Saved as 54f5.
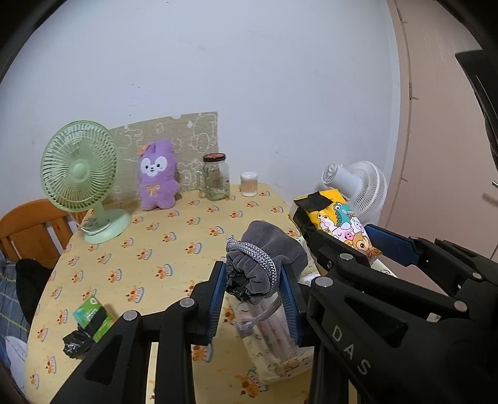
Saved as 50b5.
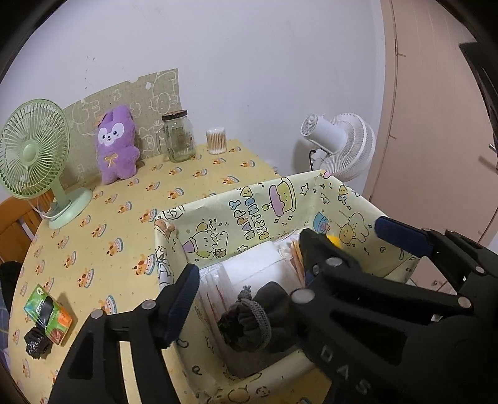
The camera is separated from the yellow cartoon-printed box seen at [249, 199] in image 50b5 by 188mm.
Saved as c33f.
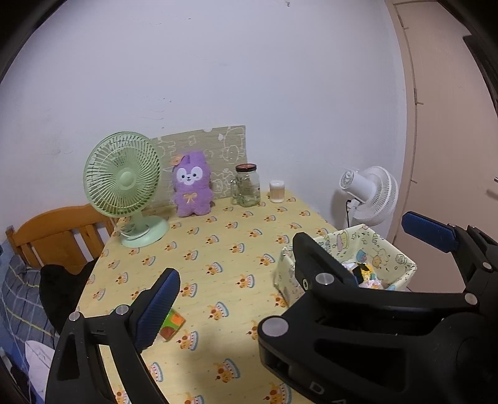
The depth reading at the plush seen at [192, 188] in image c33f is 604mm.
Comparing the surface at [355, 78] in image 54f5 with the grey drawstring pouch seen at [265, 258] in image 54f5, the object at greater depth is the surface at [355, 78] in image 54f5.
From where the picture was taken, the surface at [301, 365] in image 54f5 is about 119mm away.
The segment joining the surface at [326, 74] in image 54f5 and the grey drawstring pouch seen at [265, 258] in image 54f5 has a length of 853mm.
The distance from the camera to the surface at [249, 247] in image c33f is 468mm.
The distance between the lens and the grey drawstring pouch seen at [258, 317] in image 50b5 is 109mm.
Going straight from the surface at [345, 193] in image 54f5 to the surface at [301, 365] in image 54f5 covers 701mm.
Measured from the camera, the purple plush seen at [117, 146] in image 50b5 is 396mm away.
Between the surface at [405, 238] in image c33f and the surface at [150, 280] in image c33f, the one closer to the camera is the surface at [150, 280] in image c33f.
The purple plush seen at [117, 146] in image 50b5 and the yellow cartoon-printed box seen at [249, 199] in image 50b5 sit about 449mm from each other.
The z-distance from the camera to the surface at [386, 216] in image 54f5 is 1047mm.
